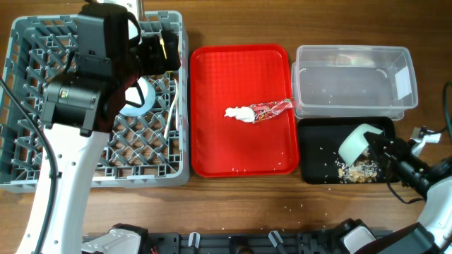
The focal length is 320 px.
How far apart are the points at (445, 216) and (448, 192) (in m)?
0.068
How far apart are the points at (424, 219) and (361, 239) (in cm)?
14.7
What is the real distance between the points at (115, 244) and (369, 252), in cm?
42.3
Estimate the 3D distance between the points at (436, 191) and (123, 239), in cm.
57.3
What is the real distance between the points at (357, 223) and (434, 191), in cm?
19.6
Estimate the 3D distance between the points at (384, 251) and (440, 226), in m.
0.092
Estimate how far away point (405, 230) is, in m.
0.441
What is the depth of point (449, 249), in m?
0.428
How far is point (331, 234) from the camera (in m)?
0.746
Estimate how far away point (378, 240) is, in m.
0.482
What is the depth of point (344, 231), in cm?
72.0
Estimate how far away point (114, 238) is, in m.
0.616
